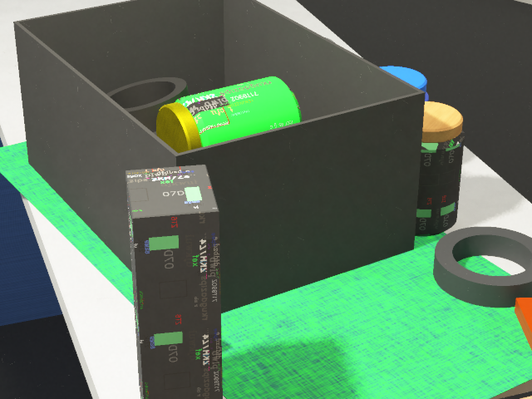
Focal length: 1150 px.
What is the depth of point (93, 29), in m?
1.29
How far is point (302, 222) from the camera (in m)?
1.06
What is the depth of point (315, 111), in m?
1.24
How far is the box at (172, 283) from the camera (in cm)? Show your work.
True span ≈ 6.2 cm
Edge pixels: (133, 286), (219, 281)
Apparent span = √((219 − 133)² + (286 − 281)²) = 86 px
Distance = focal length × true span ÷ apparent span = 1150 × 6.2 ÷ 86 = 82.9 cm
